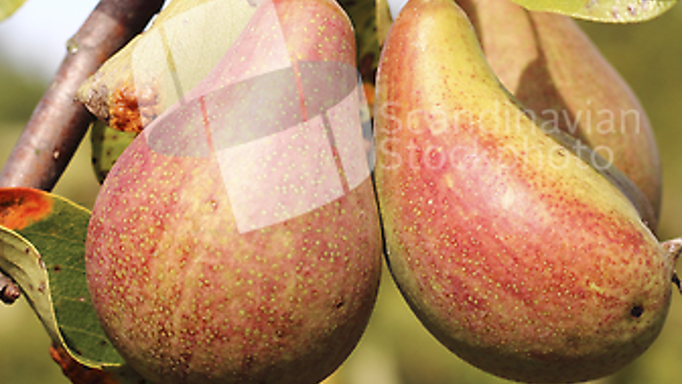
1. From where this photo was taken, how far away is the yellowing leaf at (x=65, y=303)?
9.3 inches.
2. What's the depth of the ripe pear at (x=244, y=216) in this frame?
8.2 inches.
